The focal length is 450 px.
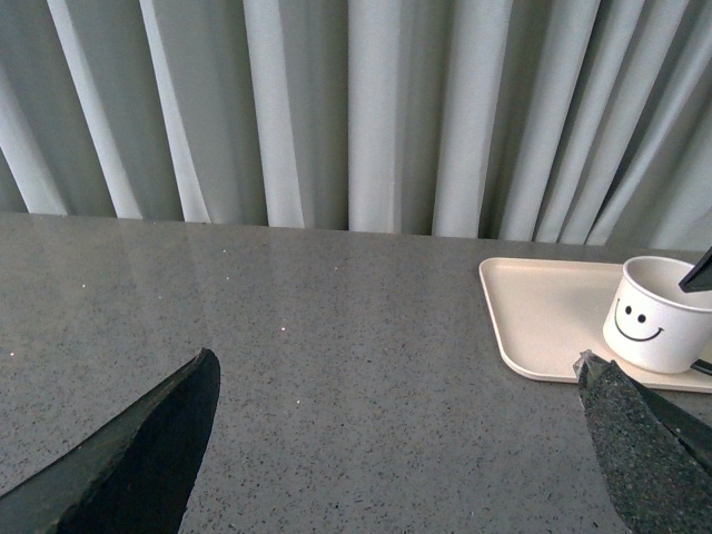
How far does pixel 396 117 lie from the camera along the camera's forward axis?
1.921 ft

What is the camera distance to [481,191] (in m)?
0.66

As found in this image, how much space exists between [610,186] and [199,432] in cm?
70.1

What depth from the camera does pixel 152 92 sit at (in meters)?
0.62

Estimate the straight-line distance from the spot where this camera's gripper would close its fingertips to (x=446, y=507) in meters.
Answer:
0.26

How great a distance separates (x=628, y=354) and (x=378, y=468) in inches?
11.15

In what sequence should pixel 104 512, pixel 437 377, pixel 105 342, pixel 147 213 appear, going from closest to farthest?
pixel 104 512 → pixel 437 377 → pixel 105 342 → pixel 147 213

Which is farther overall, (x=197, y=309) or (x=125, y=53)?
(x=125, y=53)

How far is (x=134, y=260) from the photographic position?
0.62 m

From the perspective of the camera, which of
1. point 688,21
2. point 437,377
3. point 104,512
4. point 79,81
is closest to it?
point 104,512

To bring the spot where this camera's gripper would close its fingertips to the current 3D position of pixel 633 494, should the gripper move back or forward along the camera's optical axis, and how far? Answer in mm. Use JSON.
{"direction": "back", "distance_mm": 21}

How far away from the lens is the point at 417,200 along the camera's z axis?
2.271 feet

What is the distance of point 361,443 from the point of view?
0.36 metres

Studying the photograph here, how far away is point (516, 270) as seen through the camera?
1.999 ft

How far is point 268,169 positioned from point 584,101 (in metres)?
0.43

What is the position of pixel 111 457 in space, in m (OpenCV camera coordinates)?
(-0.037, 0.028, 0.066)

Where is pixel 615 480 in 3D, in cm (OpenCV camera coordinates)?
(5.1, 4.0, 8.6)

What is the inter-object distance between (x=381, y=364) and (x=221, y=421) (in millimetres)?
157

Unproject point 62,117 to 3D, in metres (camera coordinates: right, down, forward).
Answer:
(-0.446, -0.238, 0.670)

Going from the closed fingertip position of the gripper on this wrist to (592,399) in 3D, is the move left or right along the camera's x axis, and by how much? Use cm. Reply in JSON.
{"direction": "right", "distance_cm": 4.1}

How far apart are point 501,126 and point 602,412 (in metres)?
0.60

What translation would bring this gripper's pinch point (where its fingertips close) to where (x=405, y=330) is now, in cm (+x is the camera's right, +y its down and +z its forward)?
(4.6, 4.1, 38.7)

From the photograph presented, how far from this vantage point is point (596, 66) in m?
0.53

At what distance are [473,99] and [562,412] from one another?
38.9 cm

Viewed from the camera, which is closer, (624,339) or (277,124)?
(624,339)

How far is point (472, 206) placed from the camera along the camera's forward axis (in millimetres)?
665
